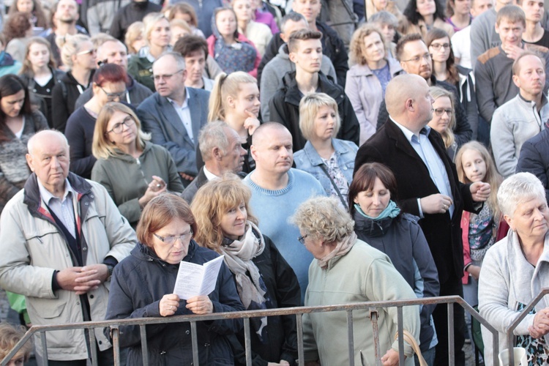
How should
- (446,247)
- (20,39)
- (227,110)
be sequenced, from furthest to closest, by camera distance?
(20,39) > (227,110) > (446,247)

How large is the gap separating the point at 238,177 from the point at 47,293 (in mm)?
1482

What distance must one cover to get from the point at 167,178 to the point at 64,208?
7.48 feet

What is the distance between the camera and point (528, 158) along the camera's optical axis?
1313 centimetres

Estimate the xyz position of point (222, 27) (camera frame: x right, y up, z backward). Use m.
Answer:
(-0.62, 1.87, -19.83)

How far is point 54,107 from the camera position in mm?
16984

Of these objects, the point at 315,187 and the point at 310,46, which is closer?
the point at 315,187

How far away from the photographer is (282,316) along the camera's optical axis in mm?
10141

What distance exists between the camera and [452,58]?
17.6 meters

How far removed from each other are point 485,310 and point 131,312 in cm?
221

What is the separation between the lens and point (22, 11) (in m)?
22.6

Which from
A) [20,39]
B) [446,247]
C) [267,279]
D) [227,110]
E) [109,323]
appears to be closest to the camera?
[109,323]

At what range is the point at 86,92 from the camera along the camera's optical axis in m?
16.2

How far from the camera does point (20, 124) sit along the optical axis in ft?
45.4

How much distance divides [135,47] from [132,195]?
777 cm

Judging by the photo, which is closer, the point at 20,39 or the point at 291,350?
the point at 291,350

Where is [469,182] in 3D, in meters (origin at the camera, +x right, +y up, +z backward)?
(1.65, 0.00, -13.92)

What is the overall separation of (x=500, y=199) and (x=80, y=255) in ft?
9.42

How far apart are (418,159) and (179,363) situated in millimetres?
3493

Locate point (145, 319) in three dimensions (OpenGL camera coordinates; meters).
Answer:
(-0.65, -0.69, -8.34)

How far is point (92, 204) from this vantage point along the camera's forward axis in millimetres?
11203

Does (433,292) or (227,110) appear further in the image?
(227,110)

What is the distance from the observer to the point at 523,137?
15273 mm
